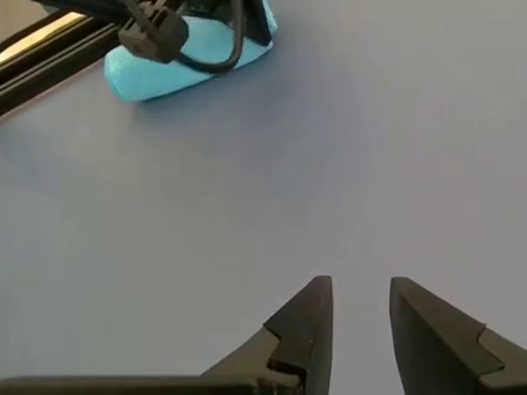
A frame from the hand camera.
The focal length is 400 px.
Operator: In end-effector terms, how much left/right and up/down until the tool tip points at the towel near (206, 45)? Round it. Reply in plain English.
Robot: Needs 11 cm left and 8 cm up to point at the towel.
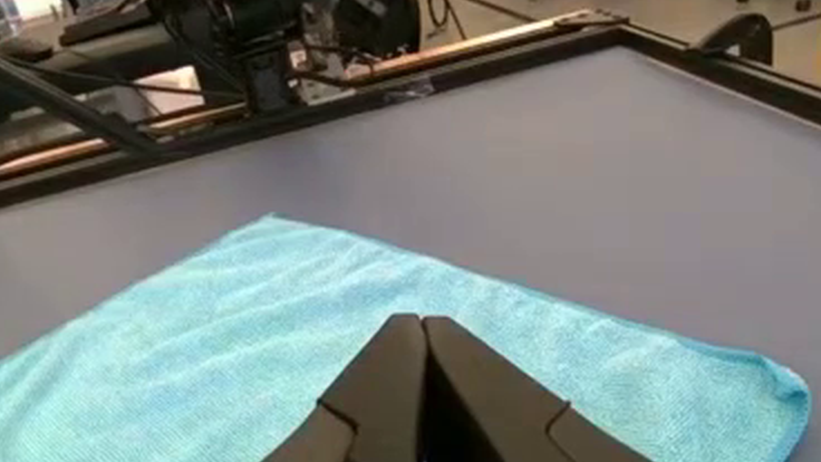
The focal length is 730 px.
Operator: In end-effector terms, how much left/right and up/down until the tool tip points at the cloth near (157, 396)? Round it. Reply in plain English.
Robot: Needs 12 cm left and 17 cm down to point at the cloth.
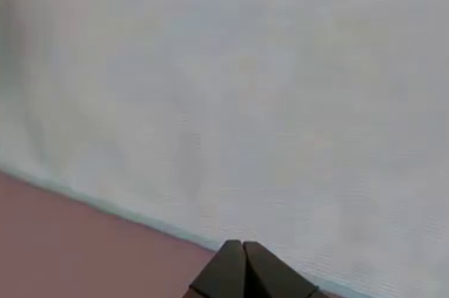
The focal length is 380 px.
Operator: In end-effector terms, how much left/right and up/down until the tool tip points at the cloth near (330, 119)? Round it. Reply in plain English.
Robot: Needs 7 cm right and 1 cm up to point at the cloth.
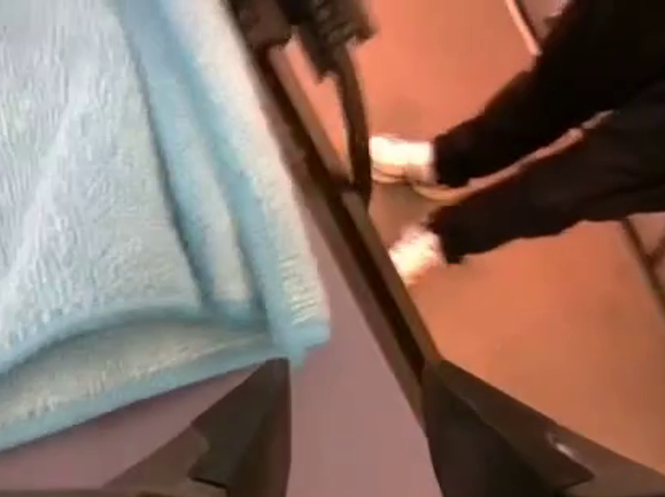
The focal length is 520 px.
Operator: In end-effector terms, how much left/right and up/down until the tool tip points at the towel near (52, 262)? Round it. Reply in plain English.
Robot: Needs 7 cm left and 2 cm up to point at the towel.
